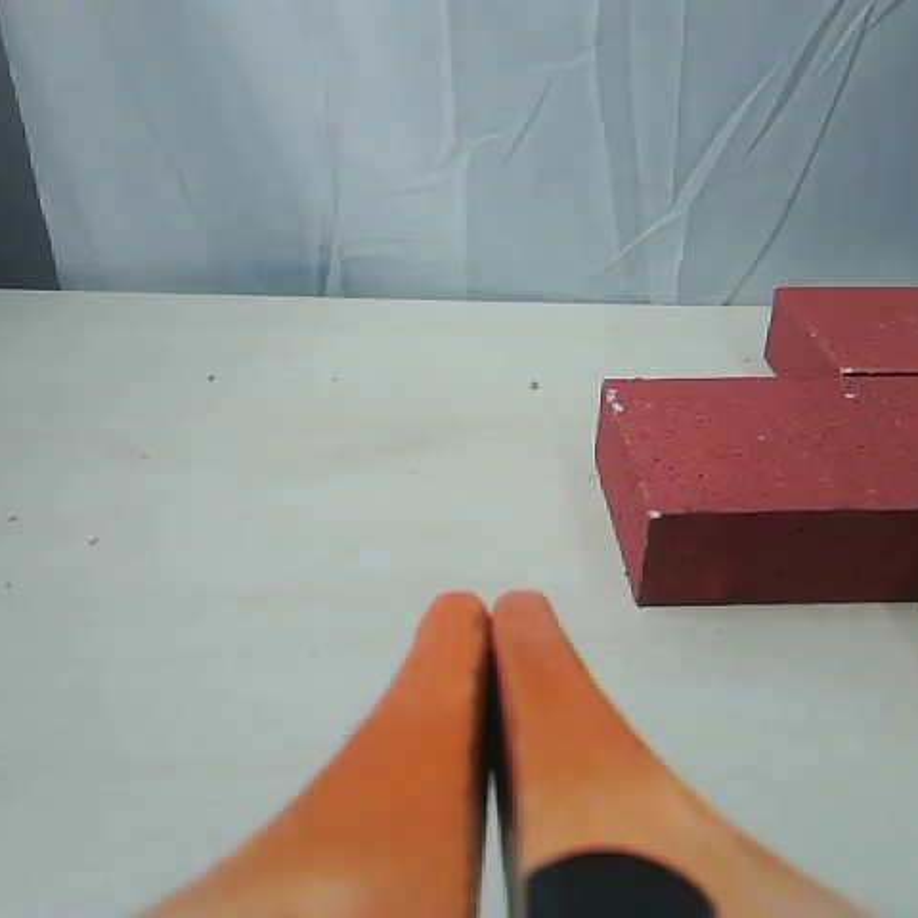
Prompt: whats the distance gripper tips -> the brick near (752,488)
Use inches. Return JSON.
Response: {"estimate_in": 11.9}

